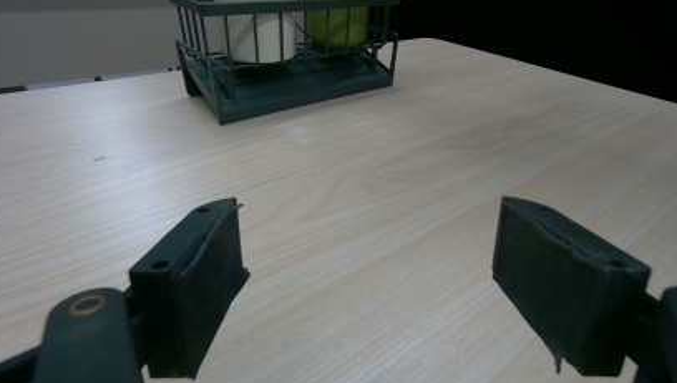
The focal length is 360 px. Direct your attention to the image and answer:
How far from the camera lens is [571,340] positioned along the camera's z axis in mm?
72

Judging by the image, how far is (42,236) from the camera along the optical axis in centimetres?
21.3

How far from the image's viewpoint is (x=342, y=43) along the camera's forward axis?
16.76 inches

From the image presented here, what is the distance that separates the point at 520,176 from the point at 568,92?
0.947 ft

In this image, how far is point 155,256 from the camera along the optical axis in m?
0.07

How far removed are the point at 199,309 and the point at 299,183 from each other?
0.660ft

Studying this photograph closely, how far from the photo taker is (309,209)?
0.25 metres

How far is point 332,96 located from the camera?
1.358 feet

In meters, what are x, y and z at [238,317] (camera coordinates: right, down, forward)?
(-0.048, 0.061, 0.174)

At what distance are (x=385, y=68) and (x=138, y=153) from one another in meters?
0.30

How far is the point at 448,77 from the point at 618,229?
0.34 meters

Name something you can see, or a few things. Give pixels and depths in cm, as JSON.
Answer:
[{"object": "basket", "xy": [304, 77], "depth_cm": 40.9}]

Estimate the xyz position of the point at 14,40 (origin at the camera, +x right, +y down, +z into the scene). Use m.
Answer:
(-1.094, -0.510, 1.216)

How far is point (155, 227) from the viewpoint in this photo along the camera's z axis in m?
0.22

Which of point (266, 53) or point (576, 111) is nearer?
point (266, 53)

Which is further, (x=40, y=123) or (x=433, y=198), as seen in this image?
(x=40, y=123)

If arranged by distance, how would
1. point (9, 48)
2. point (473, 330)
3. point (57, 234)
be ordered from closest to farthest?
point (473, 330), point (57, 234), point (9, 48)

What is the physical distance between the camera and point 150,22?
4.599 feet
